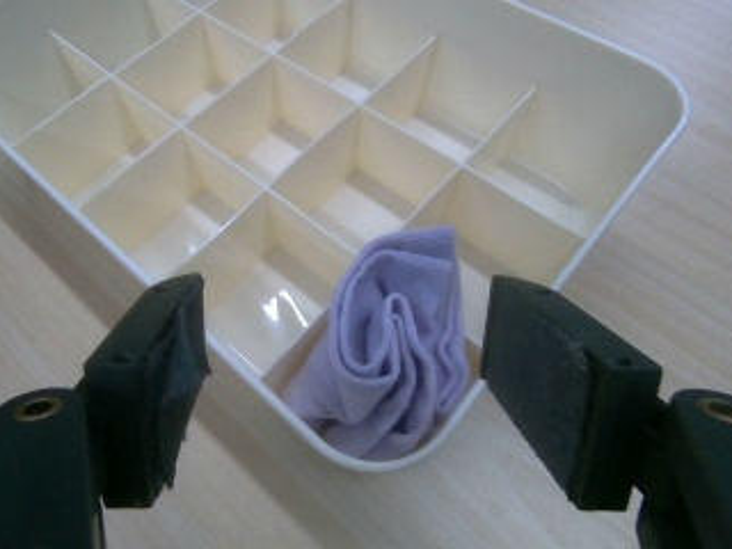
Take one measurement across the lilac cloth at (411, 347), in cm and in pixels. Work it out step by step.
Real span ≈ 5.2 cm
Edge pixels: (333, 307), (467, 376)
Span in pixels = √((467 - 333)² + (376 - 307)²) = 151 px
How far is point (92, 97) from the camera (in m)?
0.258
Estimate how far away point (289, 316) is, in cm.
23.7
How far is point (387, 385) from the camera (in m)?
0.147
